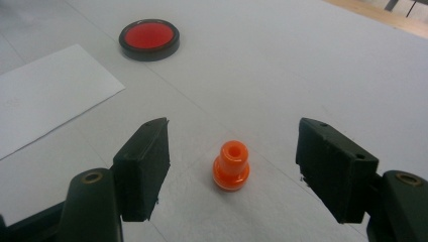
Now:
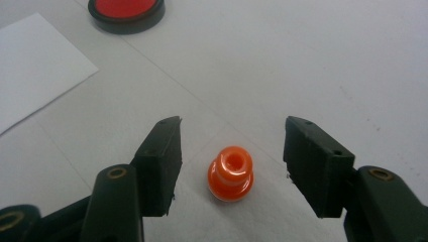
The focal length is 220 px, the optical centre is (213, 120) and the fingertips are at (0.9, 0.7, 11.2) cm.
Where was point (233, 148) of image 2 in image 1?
[233, 142]
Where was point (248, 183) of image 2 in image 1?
[246, 173]
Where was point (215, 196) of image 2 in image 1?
[219, 185]
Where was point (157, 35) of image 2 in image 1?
[173, 63]
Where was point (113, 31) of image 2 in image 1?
[137, 59]
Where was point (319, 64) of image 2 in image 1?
[305, 88]
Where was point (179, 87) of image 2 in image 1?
[189, 102]
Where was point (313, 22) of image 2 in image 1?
[300, 56]
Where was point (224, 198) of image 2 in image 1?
[226, 186]
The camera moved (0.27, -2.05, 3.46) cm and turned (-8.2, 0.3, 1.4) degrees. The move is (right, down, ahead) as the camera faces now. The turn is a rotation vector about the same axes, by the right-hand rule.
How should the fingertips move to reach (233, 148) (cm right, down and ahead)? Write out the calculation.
Match in image 1: (233, 142)
Lens distortion: small
With the camera's turn undone = (233, 142) rotated by (8.2, -0.3, -1.4) degrees = (232, 110)
Parallax in y = 110 - 148 = -38 px
Pixels from centre = 110 - 120 = -10 px
Depth = (focal length * move down - pixels from centre * move ahead) / parallax = (220 * (-2.05) - (-10) * 3.46) / (-38) = (-451 - (-34.6)) / (-38) = -416.4 / (-38) = 11.0 cm
Right of the camera = (x - centre x) * depth / focal length = (233 - 213) * 11.0 / 220 = 1.0 cm
Down from the camera = (y - centre y) * depth / focal length = (148 - 120) * 11.0 / 220 = 1.4 cm
From the fingertips = (right, down, depth) - fingertips = (1.0, 1.4, 11.0) - (0.9, 0.7, 11.2) = (0.1, 0.7, -0.2) cm
Between the fingers? yes
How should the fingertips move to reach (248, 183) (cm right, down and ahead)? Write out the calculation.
Match in image 1: (246, 173)
Lens distortion: small
With the camera's turn undone = (246, 173) rotated by (8.2, -0.3, -1.4) degrees = (245, 140)
Parallax in y = 140 - 183 = -43 px
Pixels from centre = 140 - 120 = 20 px
Depth = (focal length * move down - pixels from centre * move ahead) / parallax = (220 * (-2.05) - 20 * 3.46) / (-43) = (-451 - 69.2) / (-43) = -520.2 / (-43) = 12.1 cm
Right of the camera = (x - centre x) * depth / focal length = (248 - 213) * 12.1 / 220 = 1.9 cm
Down from the camera = (y - centre y) * depth / focal length = (183 - 120) * 12.1 / 220 = 3.5 cm
From the fingertips = (right, down, depth) - fingertips = (1.9, 3.5, 12.1) - (0.9, 0.7, 11.2) = (1.0, 2.8, 0.9) cm
Between the fingers? no
